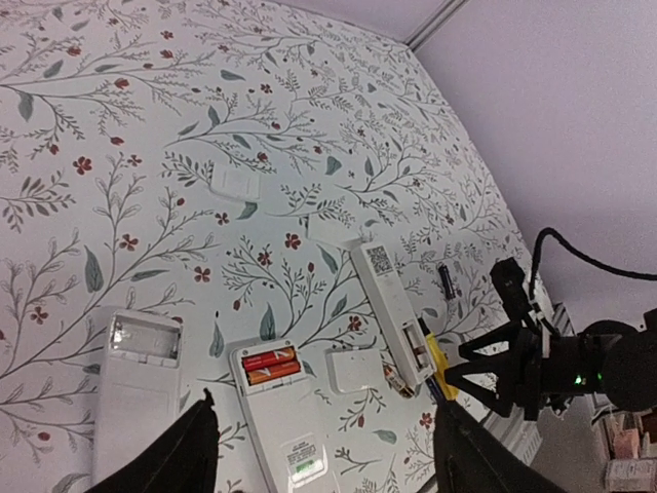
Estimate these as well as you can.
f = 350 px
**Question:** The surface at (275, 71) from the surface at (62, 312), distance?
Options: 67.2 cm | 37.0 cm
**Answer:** 37.0 cm

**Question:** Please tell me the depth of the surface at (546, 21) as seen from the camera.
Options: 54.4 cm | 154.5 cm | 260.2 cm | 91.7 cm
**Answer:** 54.4 cm

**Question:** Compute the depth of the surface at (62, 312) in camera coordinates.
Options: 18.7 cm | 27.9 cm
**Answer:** 18.7 cm

